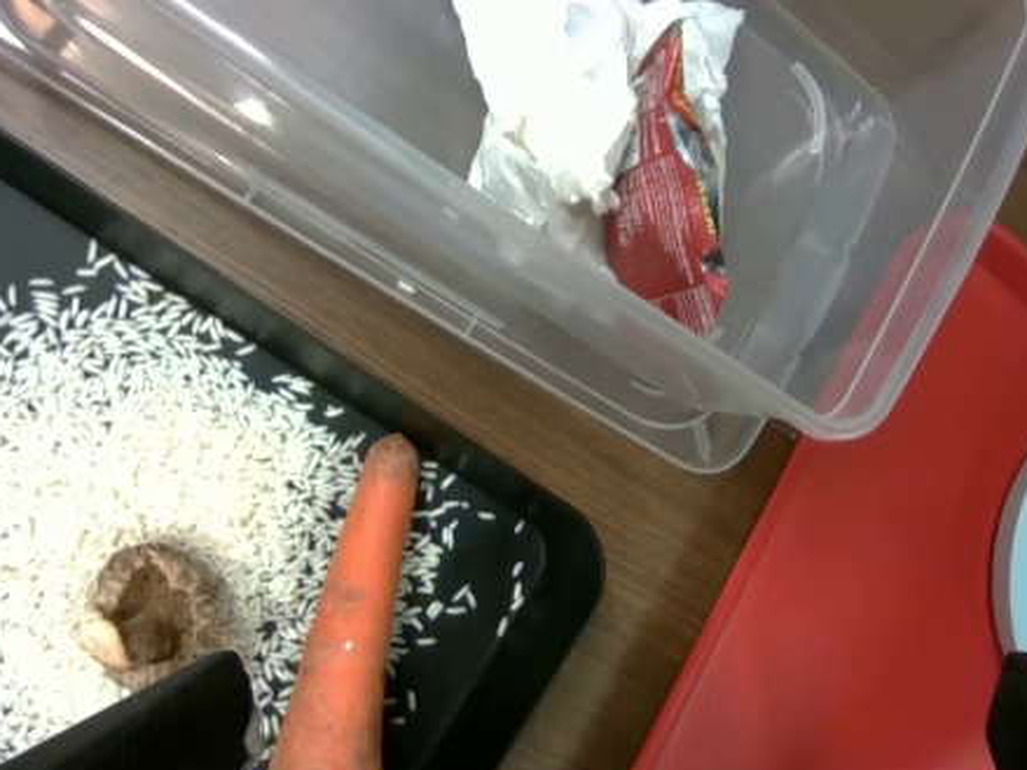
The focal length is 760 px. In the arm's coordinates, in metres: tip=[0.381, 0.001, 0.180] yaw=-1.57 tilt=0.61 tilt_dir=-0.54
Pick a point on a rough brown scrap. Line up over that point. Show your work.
Rough brown scrap: pixel (146, 612)
Where the gripper would land: (446, 545)
Offset right in the picture ~ -0.088 m
Offset up in the picture ~ -0.015 m
Picture right, in the arm's axes = (cos(yaw), sin(yaw)) = (cos(-1.57), sin(-1.57)) = (0.001, -1.000)
Picture up, in the arm's axes = (-sin(yaw), cos(yaw)) = (1.000, 0.001)
Move = offset right * picture right + offset up * picture up = -0.088 * (0.001, -1.000) + (-0.015) * (1.000, 0.001) = (-0.015, 0.088) m
New position = tip + move = (0.381, 0.001) + (-0.015, 0.088) = (0.366, 0.089) m
Length of the move = sqrt((-0.015)**2 + 0.088**2) = 0.089 m
Already lined up (within 0.02 m)? 0.089 >= 0.02, so no
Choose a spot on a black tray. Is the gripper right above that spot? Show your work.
Black tray: pixel (511, 562)
Where the gripper would land: (446, 545)
Offset right in the picture ~ 0.024 m
Offset up in the picture ~ -0.007 m
Picture right, in the arm's axes = (cos(yaw), sin(yaw)) = (cos(-1.57), sin(-1.57)) = (0.001, -1.000)
Picture up, in the arm's axes = (-sin(yaw), cos(yaw)) = (1.000, 0.001)
Move = offset right * picture right + offset up * picture up = 0.024 * (0.001, -1.000) + (-0.007) * (1.000, 0.001) = (-0.007, -0.024) m
New position = tip + move = (0.381, 0.001) + (-0.007, -0.024) = (0.374, -0.023) m
Length of the move = sqrt((-0.007)**2 + (-0.024)**2) = 0.025 m
Lined up (within 0.02 m)? 0.025 >= 0.02, so no
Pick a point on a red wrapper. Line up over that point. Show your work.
Red wrapper: pixel (670, 216)
Where the gripper would land: (446, 545)
Offset right in the picture ~ 0.062 m
Offset up in the picture ~ 0.109 m
Picture right, in the arm's axes = (cos(yaw), sin(yaw)) = (cos(-1.57), sin(-1.57)) = (0.001, -1.000)
Picture up, in the arm's axes = (-sin(yaw), cos(yaw)) = (1.000, 0.001)
Move = offset right * picture right + offset up * picture up = 0.062 * (0.001, -1.000) + 0.109 * (1.000, 0.001) = (0.109, -0.062) m
New position = tip + move = (0.381, 0.001) + (0.109, -0.062) = (0.490, -0.061) m
Length of the move = sqrt(0.109**2 + (-0.062)**2) = 0.125 m
Already lined up (within 0.02 m)? 0.125 >= 0.02, so no
